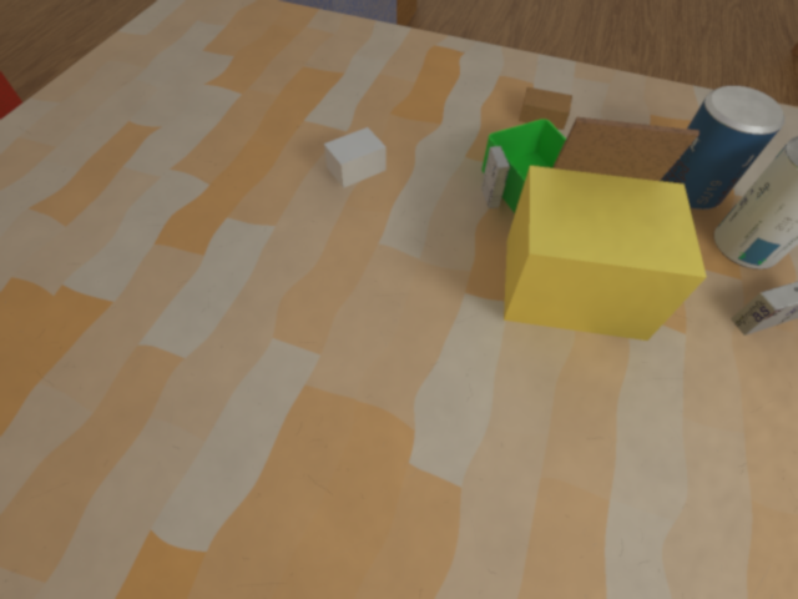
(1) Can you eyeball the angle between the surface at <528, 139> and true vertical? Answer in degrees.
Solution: about 0 degrees
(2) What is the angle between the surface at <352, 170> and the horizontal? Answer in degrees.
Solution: about 90 degrees
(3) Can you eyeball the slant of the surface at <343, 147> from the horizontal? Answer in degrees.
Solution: about 0 degrees
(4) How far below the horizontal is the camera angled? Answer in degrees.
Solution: about 56 degrees
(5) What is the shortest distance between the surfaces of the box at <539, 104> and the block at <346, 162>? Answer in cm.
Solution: about 19.6 cm
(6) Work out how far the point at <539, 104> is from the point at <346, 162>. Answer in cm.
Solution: about 26.5 cm
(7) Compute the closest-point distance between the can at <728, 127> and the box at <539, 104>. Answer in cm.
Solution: about 12.7 cm
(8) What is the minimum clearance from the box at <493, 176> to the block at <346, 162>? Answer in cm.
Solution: about 11.4 cm
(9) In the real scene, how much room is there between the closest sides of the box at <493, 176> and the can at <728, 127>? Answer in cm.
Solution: about 19.3 cm
